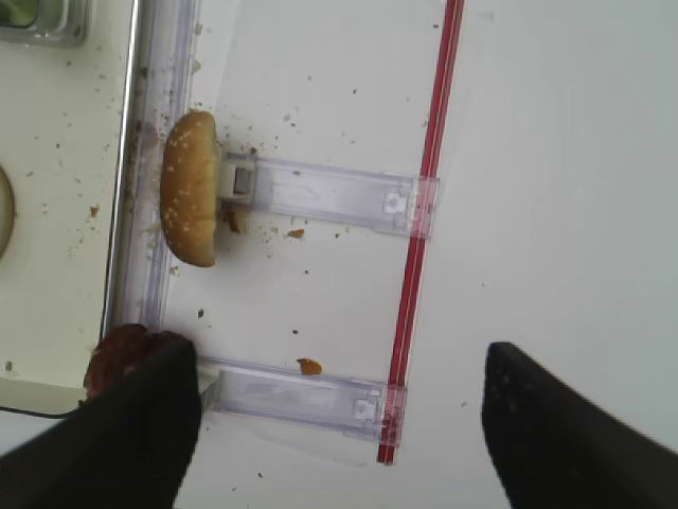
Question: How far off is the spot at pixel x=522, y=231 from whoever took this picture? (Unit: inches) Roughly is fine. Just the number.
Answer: 13

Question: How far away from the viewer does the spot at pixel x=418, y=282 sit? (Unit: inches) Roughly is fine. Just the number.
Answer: 13

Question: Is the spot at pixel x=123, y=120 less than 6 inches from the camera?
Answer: No.

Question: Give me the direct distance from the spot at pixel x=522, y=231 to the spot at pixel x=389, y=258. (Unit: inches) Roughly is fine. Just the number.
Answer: 3

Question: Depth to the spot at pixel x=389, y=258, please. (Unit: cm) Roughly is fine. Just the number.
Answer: 33

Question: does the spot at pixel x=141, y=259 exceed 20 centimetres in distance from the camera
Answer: Yes.

